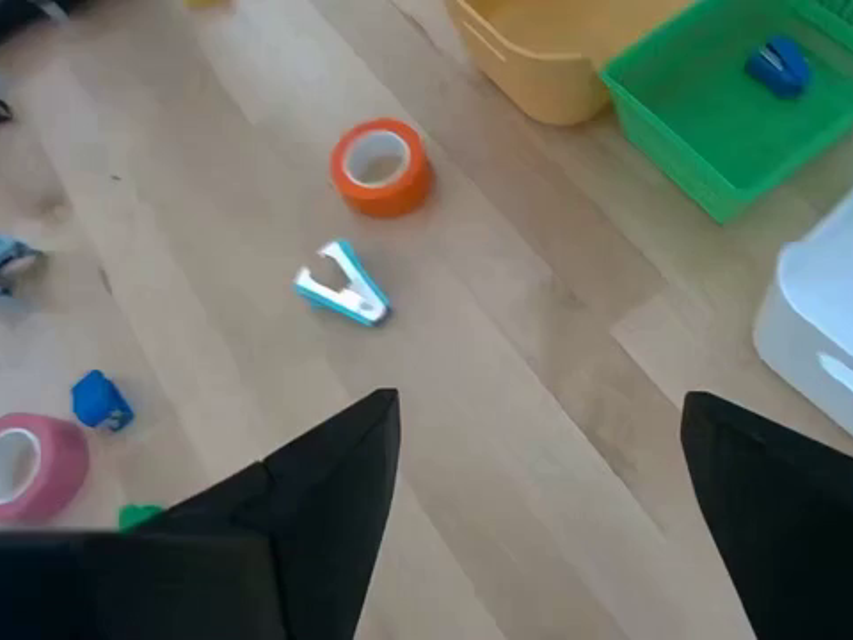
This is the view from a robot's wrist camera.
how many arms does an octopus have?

eight

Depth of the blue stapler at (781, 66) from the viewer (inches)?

13.6 in

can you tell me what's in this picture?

a black gripper reaches over a wooden floor scattered with rolls of tape, a few small blue items and some plastic bins.

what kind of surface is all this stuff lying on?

a light wood surface

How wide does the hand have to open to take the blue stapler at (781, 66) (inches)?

1.4 in

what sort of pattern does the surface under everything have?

wood grain with plank lines

